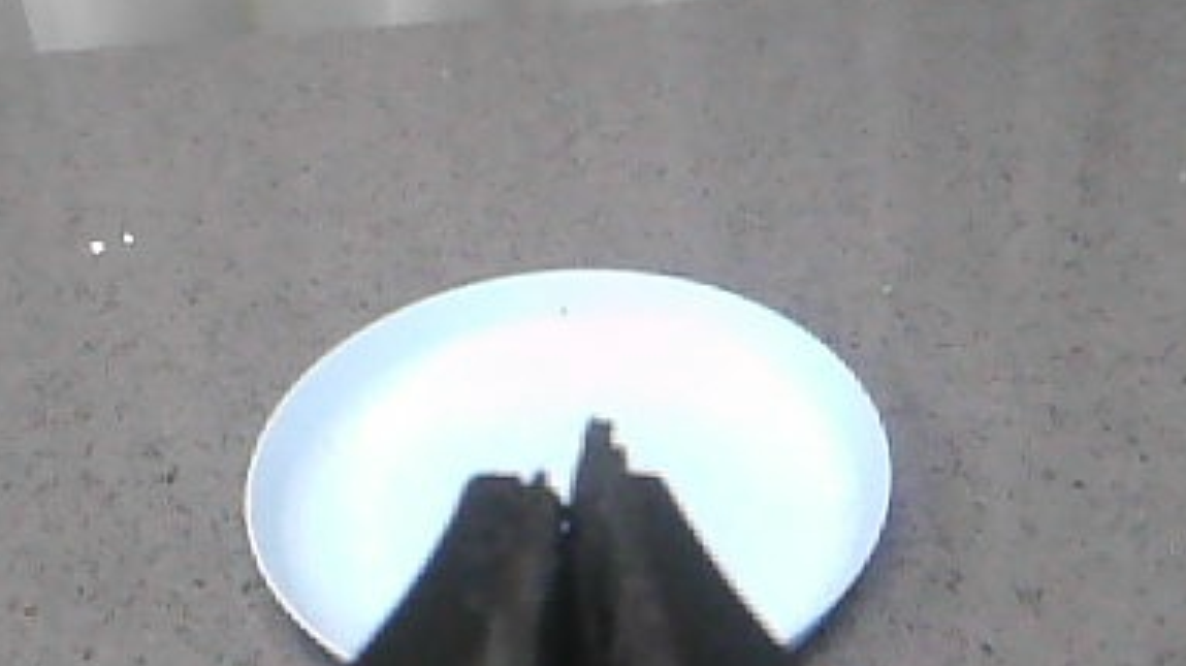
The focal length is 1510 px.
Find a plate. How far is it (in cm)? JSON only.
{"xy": [484, 376], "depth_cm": 50.6}
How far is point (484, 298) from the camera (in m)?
0.519
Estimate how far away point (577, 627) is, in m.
0.109
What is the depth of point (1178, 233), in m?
0.554
